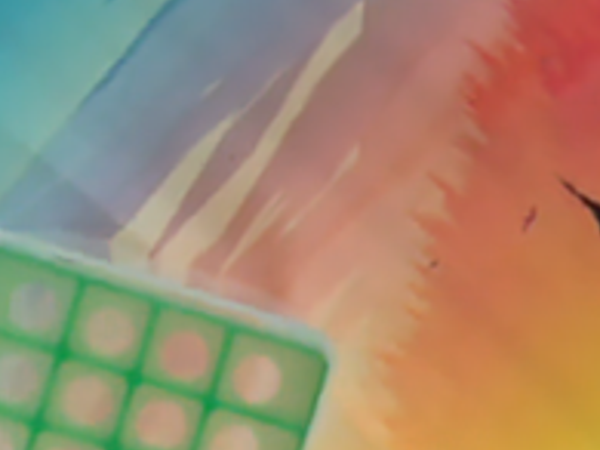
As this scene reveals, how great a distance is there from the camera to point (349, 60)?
0.45 m

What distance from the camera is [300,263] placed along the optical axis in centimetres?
45.4

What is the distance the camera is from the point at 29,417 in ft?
1.04

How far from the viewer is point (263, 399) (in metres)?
0.32

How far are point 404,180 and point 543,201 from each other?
1.80 inches

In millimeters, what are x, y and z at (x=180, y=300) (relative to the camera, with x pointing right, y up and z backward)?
(-28, -17, -319)

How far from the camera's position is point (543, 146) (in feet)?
1.50

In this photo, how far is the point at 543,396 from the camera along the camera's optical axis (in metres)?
0.46

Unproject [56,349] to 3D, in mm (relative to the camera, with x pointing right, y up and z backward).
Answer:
(-56, -29, -316)

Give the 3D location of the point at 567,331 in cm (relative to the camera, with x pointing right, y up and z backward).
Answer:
(8.7, -3.5, -46.2)

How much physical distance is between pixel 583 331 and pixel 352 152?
0.10 metres

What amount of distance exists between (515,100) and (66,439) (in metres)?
0.21

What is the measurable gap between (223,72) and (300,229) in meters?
0.06

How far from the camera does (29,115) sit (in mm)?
445

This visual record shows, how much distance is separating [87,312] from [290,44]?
16.2cm

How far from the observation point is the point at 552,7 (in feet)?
1.50

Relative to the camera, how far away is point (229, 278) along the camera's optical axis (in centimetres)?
45.2
